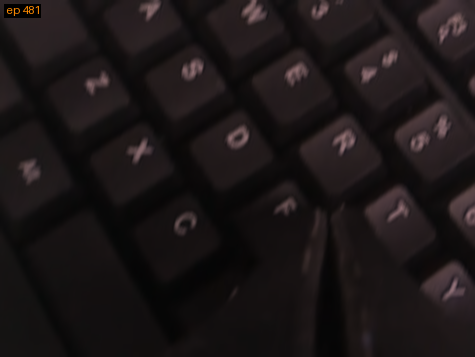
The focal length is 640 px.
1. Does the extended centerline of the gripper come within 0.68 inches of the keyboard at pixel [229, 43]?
no
